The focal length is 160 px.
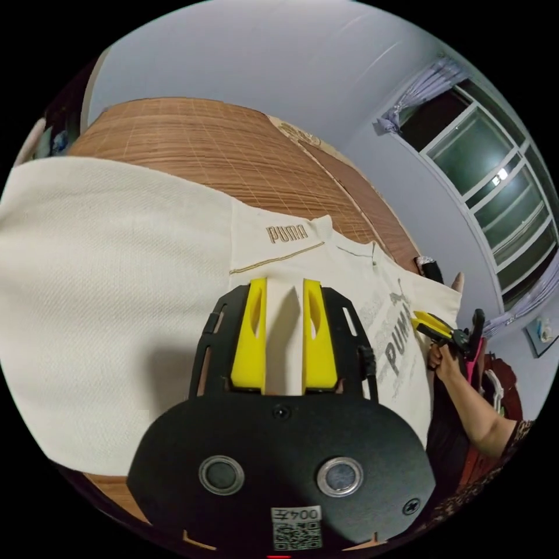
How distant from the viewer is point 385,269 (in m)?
0.410

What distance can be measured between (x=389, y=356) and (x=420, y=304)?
319mm

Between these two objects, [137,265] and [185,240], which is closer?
[137,265]

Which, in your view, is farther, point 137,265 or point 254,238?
point 254,238

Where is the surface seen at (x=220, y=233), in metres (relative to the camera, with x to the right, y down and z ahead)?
(-0.078, -0.066, 0.192)

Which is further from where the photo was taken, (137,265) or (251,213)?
(251,213)

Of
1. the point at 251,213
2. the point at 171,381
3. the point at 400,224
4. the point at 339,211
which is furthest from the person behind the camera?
the point at 400,224

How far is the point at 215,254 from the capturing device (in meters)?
0.178

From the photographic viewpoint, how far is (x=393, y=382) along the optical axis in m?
0.256

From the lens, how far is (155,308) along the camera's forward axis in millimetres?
120

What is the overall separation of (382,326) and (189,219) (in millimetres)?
389

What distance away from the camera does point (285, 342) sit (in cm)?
18.4

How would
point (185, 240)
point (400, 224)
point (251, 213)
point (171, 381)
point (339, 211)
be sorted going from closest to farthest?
1. point (171, 381)
2. point (185, 240)
3. point (251, 213)
4. point (339, 211)
5. point (400, 224)

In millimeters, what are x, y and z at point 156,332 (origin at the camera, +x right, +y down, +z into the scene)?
(-109, 41, 114)

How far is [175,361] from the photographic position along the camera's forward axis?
4.50 inches

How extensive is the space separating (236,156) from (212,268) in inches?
12.08

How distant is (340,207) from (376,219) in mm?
281

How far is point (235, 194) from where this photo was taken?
0.784ft

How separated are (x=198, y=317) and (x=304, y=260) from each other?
17.7 centimetres

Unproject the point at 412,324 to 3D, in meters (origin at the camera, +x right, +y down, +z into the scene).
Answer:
(0.384, 0.113, 0.387)

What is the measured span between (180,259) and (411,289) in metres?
0.651

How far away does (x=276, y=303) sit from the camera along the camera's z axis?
19.8 cm

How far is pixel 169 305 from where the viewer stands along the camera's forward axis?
0.129 meters
